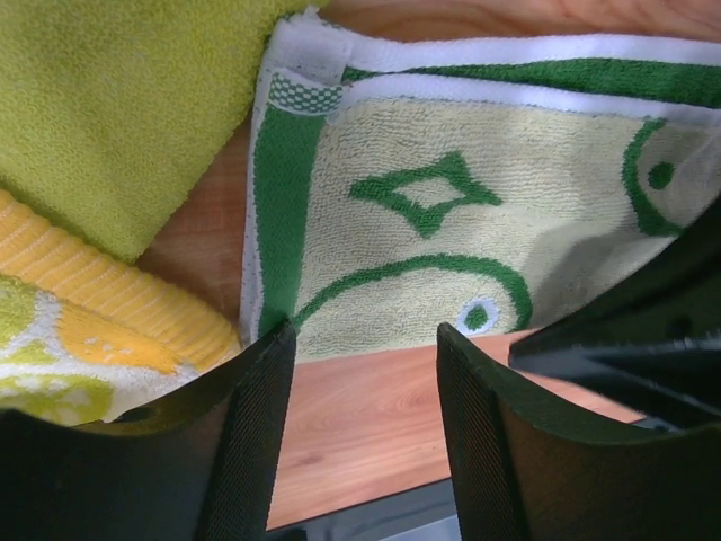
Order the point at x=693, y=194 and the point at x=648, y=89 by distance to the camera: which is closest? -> The point at x=648, y=89, I think.
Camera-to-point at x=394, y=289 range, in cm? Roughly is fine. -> Looks like 16 cm.
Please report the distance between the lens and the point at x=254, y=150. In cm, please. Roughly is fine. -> About 11 cm.
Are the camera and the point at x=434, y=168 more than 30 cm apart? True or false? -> False
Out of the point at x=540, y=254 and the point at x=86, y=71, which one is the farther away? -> The point at x=540, y=254 sits farther back.
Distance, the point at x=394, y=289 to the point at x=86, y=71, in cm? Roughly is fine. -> Somewhere around 11 cm.
